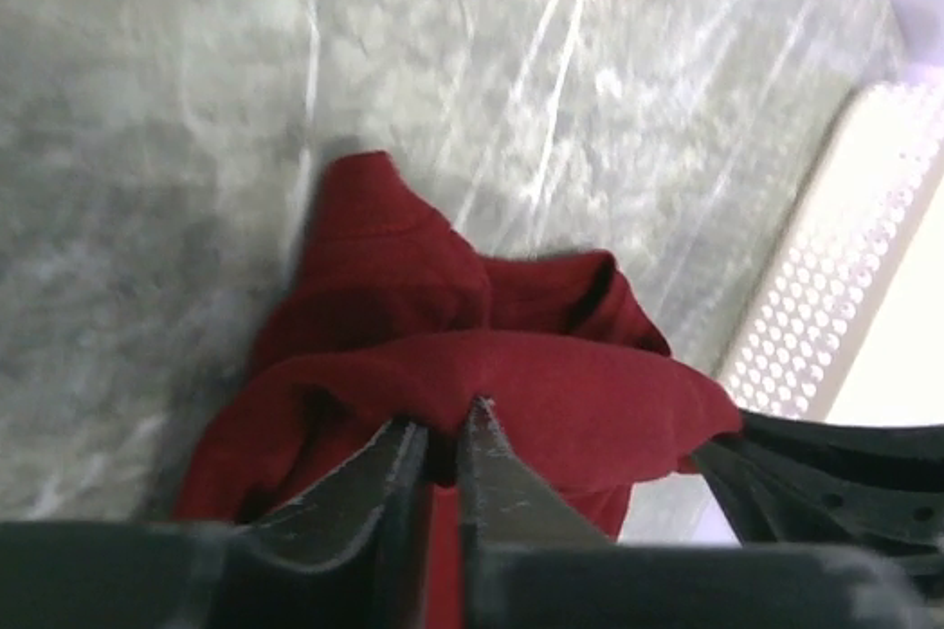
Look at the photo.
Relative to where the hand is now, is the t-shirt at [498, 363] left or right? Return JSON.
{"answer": "right"}
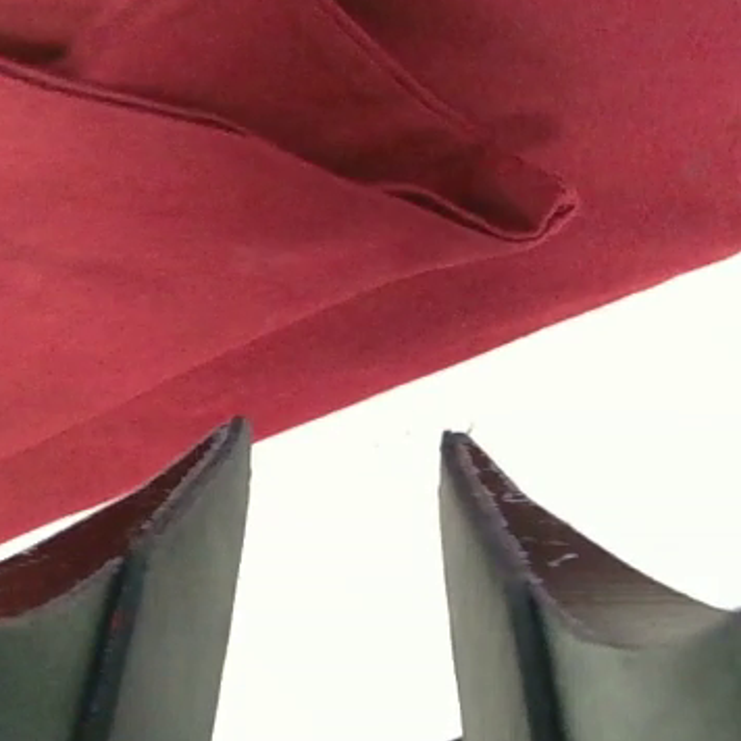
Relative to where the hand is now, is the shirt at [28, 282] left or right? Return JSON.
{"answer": "left"}
